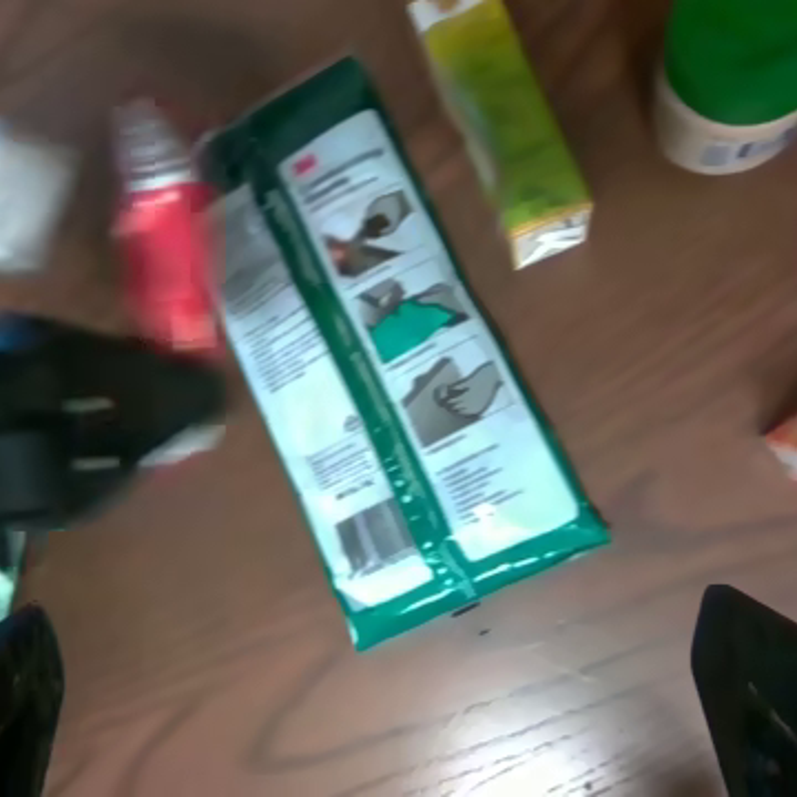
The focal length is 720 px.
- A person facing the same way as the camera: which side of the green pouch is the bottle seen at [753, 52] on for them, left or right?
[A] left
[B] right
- B
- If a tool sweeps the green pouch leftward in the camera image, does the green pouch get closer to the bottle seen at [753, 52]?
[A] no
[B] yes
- A
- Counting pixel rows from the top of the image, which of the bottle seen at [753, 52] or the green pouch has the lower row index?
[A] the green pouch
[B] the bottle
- B
